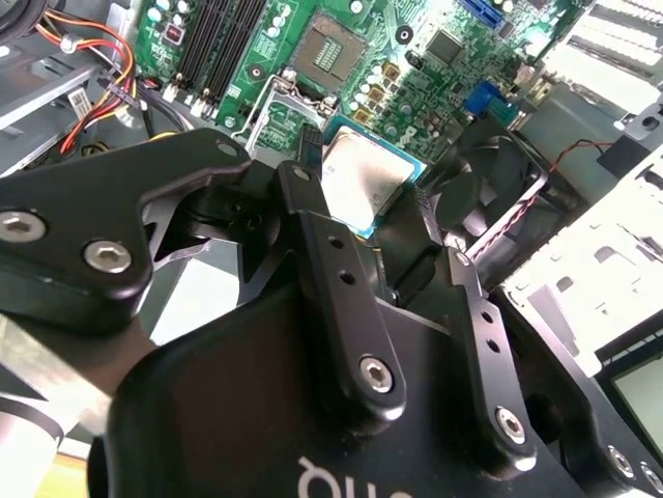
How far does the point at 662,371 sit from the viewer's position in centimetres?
130.6

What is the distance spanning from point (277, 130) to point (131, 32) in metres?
0.118

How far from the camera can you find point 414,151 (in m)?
0.329

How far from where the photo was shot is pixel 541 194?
0.636 ft

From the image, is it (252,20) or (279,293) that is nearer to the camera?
(279,293)

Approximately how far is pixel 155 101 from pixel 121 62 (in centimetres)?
3.2

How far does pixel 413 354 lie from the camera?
0.086 metres

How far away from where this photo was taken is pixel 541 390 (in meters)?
0.109

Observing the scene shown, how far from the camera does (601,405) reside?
101 mm

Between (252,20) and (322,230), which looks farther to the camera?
(252,20)

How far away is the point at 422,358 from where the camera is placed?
8.7 cm

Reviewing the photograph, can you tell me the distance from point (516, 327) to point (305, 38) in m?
0.238

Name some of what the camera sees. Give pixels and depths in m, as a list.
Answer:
- cpu [365,180]: 0.152 m

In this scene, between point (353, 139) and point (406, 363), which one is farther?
point (353, 139)

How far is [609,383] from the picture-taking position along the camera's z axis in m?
1.436

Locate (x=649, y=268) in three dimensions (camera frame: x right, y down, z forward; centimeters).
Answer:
(32.5, 2.1, 41.2)

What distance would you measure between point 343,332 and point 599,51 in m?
0.262

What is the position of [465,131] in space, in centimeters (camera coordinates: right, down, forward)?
(8.8, -7.5, 26.4)
